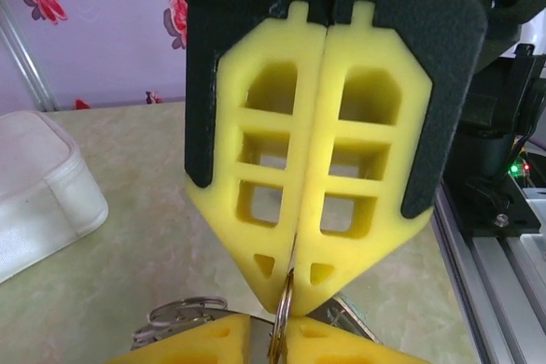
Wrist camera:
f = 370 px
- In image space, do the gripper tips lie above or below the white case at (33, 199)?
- below
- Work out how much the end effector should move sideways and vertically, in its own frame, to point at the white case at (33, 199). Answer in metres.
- left by 0.242 metres, then down by 0.116 metres
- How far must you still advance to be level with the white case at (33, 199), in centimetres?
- about 25.3 centimetres
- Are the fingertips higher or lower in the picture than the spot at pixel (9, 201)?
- lower
